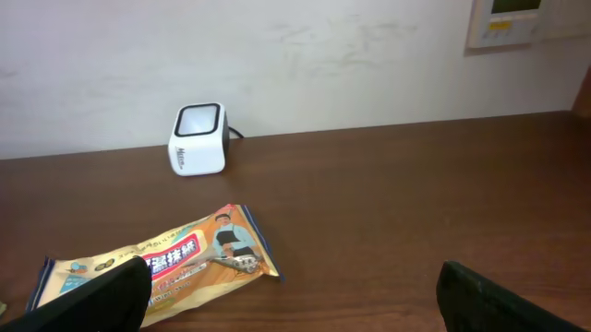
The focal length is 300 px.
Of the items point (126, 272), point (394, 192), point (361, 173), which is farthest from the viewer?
point (361, 173)

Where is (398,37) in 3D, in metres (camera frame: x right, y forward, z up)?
(0.194, 0.548, 0.235)

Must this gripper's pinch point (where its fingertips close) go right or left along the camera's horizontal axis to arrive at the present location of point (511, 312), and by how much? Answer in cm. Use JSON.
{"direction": "right", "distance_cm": 4.8}

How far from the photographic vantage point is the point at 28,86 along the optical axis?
1.909 feet

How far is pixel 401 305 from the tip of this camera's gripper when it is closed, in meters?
0.220

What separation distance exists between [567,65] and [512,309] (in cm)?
73.5

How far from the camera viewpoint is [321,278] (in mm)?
303

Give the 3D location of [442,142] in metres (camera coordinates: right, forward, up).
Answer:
(0.270, 0.537, 0.041)

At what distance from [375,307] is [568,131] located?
525mm

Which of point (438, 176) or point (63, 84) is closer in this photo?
point (438, 176)

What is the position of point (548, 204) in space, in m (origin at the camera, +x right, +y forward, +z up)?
(0.319, 0.370, -0.049)

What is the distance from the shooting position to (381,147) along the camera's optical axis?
540 mm

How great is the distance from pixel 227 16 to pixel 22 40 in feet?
1.242

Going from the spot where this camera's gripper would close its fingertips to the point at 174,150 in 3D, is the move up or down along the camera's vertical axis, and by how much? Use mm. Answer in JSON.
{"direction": "up", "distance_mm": 58}

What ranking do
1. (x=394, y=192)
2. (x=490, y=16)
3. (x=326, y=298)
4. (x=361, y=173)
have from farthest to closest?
(x=490, y=16), (x=361, y=173), (x=394, y=192), (x=326, y=298)

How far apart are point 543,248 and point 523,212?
0.199ft

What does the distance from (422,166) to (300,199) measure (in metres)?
0.204

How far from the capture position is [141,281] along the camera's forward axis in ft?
0.297

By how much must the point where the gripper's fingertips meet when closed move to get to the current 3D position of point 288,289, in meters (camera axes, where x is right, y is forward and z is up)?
(-0.004, 0.201, -0.088)

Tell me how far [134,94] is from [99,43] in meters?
0.104

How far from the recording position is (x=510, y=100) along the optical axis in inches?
23.92

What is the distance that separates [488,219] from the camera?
35.6 centimetres

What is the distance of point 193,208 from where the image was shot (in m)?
0.430

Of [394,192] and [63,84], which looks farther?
[63,84]

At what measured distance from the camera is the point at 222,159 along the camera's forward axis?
1.652 feet

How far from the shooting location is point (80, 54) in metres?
0.556

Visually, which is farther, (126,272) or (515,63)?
(515,63)
